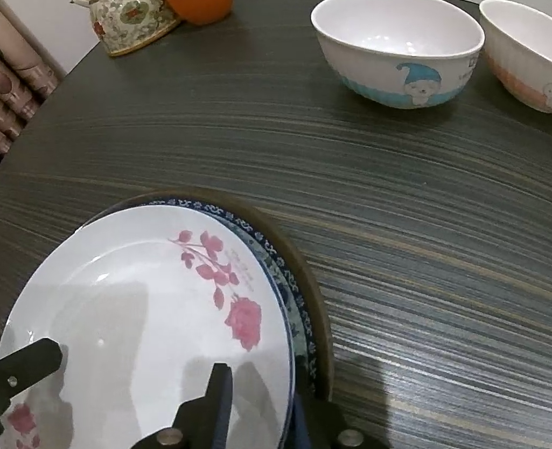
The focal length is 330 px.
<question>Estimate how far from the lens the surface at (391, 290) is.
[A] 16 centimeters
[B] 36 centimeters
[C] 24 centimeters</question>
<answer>A</answer>
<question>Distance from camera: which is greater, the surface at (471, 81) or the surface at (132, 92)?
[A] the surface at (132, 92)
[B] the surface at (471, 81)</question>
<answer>A</answer>
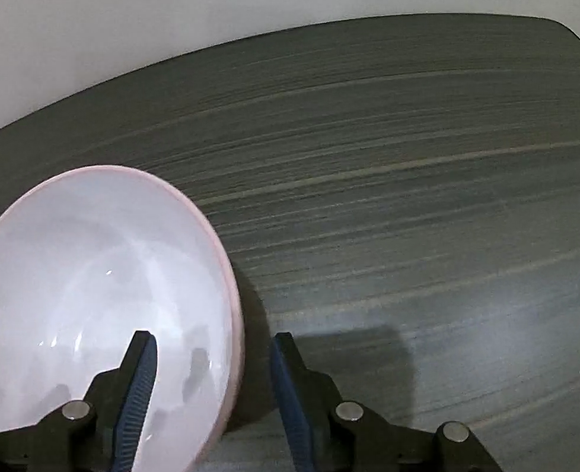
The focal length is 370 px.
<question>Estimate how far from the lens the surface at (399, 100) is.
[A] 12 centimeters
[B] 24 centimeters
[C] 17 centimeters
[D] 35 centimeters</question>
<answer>B</answer>
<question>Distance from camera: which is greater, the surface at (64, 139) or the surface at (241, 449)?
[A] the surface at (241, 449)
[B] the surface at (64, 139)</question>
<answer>B</answer>
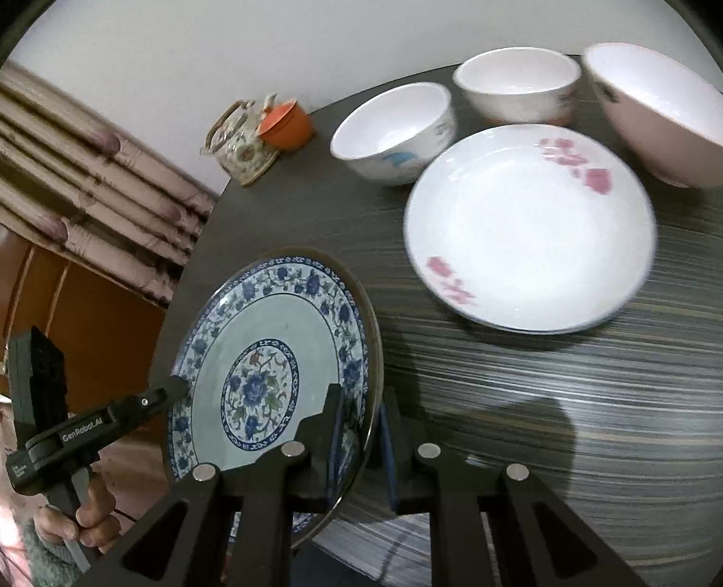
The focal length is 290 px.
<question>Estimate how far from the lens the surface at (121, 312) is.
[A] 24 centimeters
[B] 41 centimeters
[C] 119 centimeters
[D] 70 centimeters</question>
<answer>D</answer>
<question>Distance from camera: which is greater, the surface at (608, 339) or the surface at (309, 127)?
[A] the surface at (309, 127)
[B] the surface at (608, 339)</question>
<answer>A</answer>
